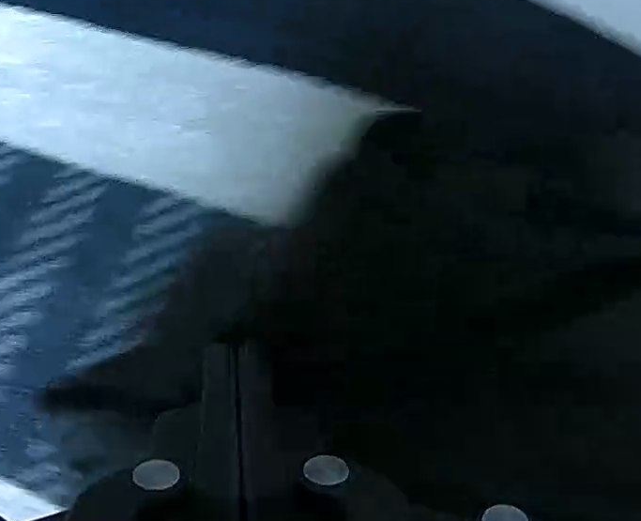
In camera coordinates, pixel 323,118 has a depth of 19.3 cm.
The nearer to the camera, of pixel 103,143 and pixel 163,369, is pixel 163,369.
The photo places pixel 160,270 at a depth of 16.1 cm.
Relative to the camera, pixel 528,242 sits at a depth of 18.6 cm.
